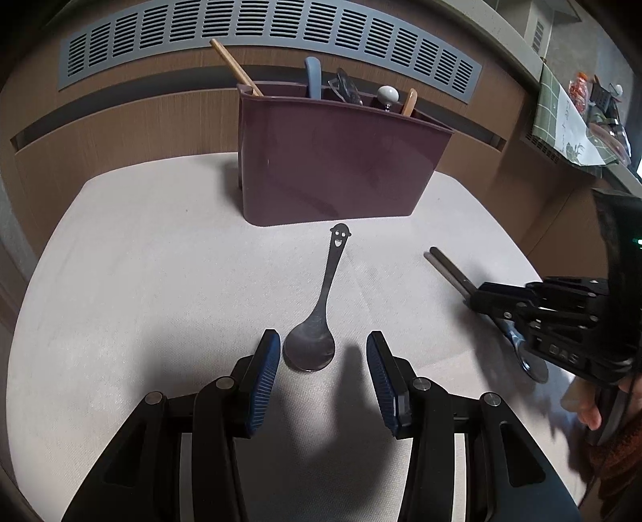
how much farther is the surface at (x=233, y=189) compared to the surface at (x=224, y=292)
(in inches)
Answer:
2.9
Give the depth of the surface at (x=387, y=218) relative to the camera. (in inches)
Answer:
9.5
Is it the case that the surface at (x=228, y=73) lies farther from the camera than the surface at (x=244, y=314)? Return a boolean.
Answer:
true
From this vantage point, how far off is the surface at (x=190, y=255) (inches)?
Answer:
6.4
